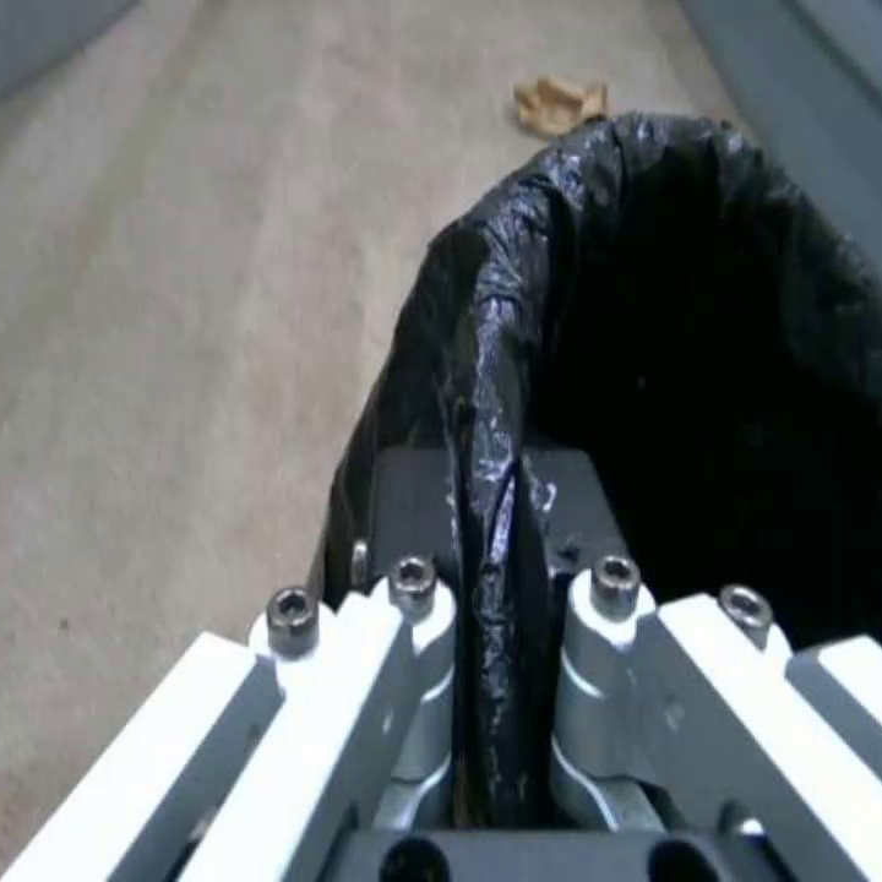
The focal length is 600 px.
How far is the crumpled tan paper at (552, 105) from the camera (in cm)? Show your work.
Physical size ≈ 15.6 cm
Edge pixels: (514, 112), (607, 97)
Apparent size = √((607 − 514)² + (112 − 97)²) = 94 px
Depth = focal length × physical size / apparent size = 600 × 15.6 / 94 = 99.6 cm
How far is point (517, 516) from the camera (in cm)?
11.0
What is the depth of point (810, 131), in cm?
106.3
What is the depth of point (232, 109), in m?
0.880
